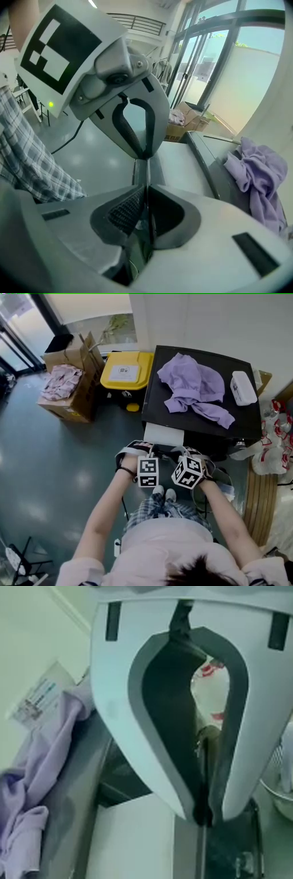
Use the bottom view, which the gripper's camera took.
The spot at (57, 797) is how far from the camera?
23.7 cm.
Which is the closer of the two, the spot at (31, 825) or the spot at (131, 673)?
The spot at (131, 673).
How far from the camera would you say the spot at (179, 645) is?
10.0 cm.
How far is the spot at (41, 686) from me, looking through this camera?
41.9 cm.
